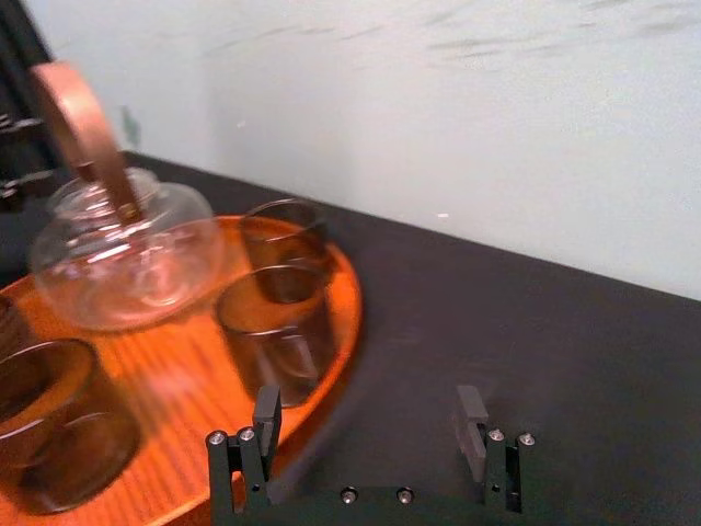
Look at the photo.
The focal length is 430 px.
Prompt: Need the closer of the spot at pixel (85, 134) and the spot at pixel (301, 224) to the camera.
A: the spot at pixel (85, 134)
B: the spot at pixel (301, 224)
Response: A

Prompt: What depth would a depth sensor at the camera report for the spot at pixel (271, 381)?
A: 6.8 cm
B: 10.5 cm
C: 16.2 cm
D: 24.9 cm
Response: D

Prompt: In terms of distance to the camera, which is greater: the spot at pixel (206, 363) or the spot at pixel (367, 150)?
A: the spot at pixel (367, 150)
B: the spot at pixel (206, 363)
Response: A

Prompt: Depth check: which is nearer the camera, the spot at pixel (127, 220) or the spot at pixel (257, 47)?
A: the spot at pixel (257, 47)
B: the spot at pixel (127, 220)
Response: B

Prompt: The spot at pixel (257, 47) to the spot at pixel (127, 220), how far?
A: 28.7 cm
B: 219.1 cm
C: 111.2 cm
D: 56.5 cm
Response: A

